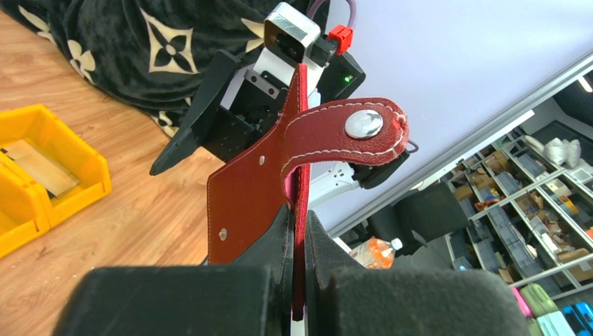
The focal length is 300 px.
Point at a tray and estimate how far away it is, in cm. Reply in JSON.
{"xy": [70, 157], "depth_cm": 53.2}
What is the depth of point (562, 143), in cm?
445.4
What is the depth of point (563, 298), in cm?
345.3
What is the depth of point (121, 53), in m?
0.654
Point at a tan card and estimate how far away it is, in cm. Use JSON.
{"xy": [38, 166], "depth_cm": 51.3}
